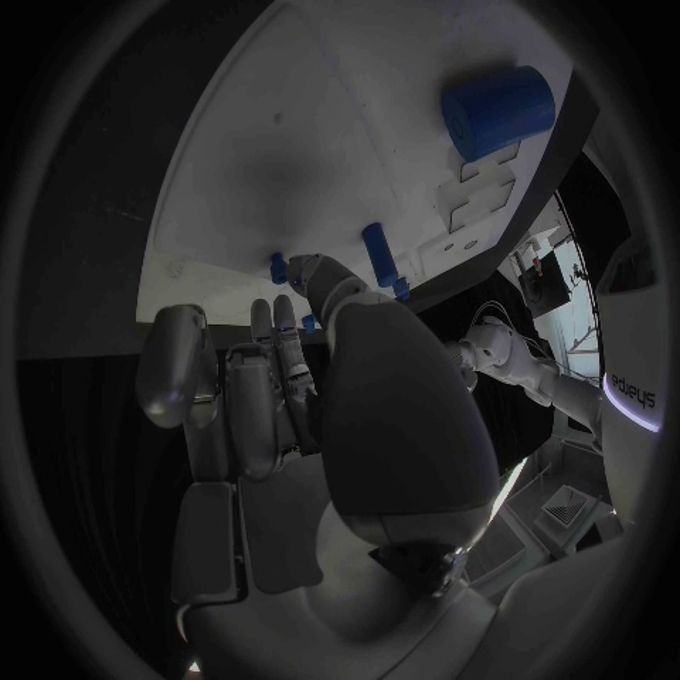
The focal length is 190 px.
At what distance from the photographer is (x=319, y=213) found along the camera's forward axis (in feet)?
0.34

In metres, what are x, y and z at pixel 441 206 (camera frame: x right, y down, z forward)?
(0.095, -0.095, 0.139)

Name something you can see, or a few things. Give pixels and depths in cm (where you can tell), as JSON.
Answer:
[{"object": "board", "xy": [284, 157], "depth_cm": 6.6}, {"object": "larger blue cylinder", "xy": [497, 112]}, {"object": "blue peg", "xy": [380, 255], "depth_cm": 12.6}]

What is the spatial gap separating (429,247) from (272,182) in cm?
19.6

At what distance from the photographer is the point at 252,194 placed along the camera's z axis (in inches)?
2.99

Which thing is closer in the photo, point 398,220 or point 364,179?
point 364,179

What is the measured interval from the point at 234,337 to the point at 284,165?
249 millimetres

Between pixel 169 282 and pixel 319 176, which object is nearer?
pixel 319 176

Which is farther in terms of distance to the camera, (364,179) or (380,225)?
(380,225)

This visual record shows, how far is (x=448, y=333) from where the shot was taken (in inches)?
45.07

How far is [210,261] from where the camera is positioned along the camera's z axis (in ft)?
0.33

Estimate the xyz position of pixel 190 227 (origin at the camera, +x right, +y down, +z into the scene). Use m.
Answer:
(-0.071, -0.044, 0.072)

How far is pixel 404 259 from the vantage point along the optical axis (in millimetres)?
221

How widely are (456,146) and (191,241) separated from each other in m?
0.15

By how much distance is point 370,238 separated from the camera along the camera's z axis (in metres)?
0.13

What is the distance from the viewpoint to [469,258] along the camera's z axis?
29.7 cm

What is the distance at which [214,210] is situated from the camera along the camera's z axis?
0.07 metres

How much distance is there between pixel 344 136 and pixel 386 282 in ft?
0.26
